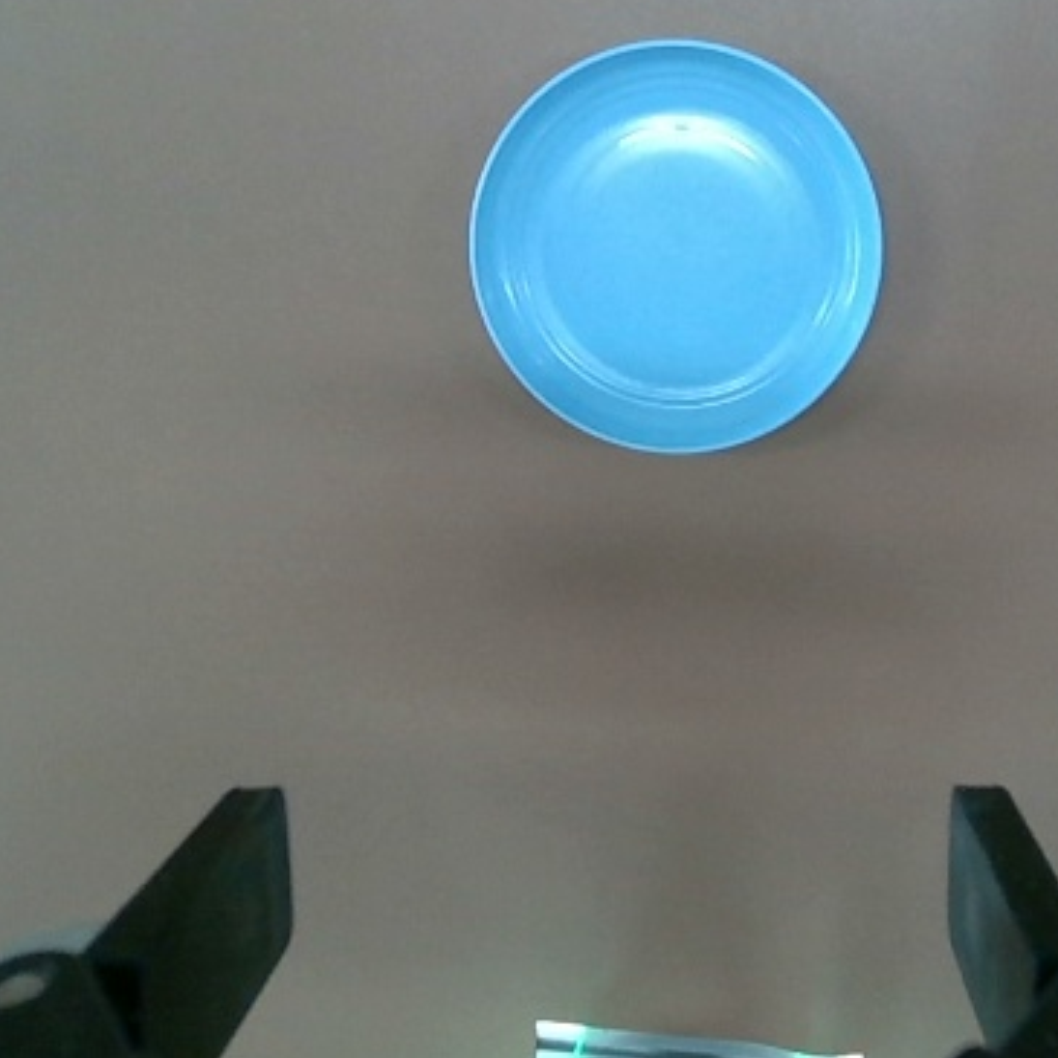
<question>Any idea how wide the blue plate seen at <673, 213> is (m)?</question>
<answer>Roughly 0.196m.</answer>
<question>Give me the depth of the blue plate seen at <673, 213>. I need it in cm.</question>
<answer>Roughly 55.0cm.</answer>
